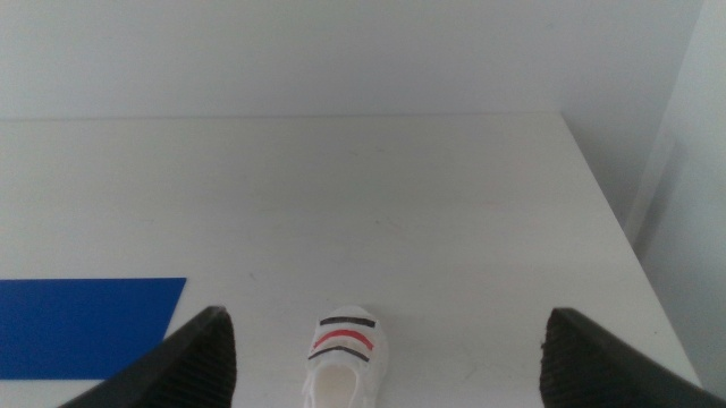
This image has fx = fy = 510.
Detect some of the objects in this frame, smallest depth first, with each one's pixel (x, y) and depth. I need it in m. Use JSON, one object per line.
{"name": "white striped shoe", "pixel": [346, 364], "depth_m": 0.322}
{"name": "blue rectangular mat", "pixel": [89, 329], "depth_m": 0.405}

